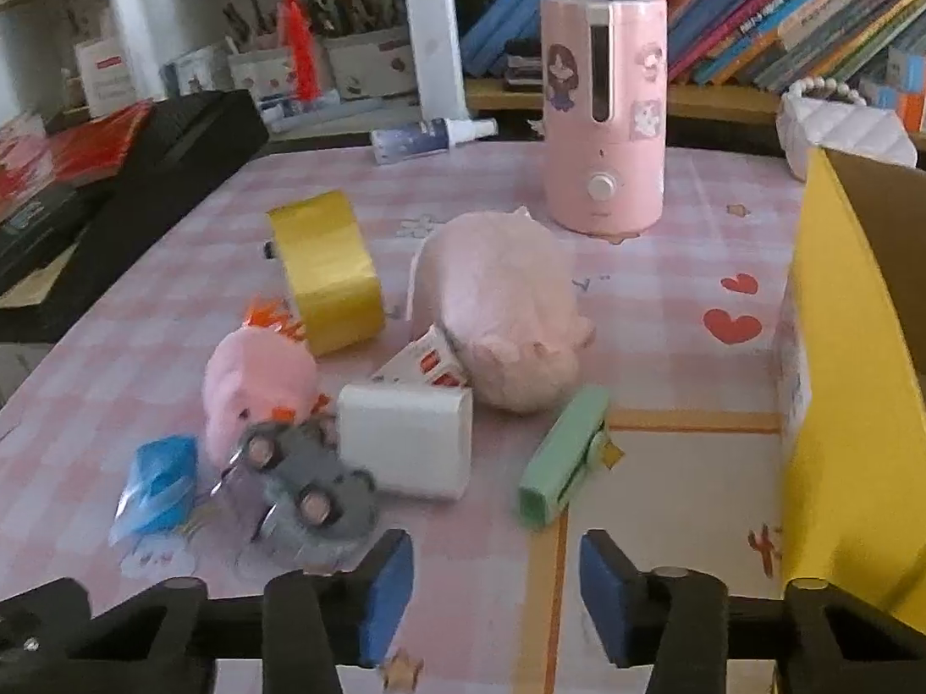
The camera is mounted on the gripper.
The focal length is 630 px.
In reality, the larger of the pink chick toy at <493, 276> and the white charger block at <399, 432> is the pink chick toy.
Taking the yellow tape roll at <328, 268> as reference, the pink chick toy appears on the right side in the photo.
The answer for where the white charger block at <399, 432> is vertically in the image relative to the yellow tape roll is down.
